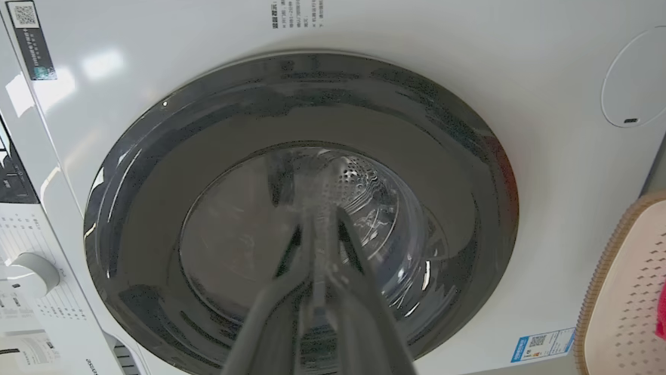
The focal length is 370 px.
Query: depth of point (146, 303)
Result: Roughly 43.8 centimeters from the viewpoint.
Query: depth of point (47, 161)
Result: Roughly 36.2 centimeters from the viewpoint.
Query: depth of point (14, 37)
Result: Roughly 29.8 centimeters from the viewpoint.
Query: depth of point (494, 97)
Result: Roughly 36.5 centimeters from the viewpoint.
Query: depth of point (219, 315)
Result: Roughly 49.5 centimeters from the viewpoint.
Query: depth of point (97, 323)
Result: Roughly 49.4 centimeters from the viewpoint.
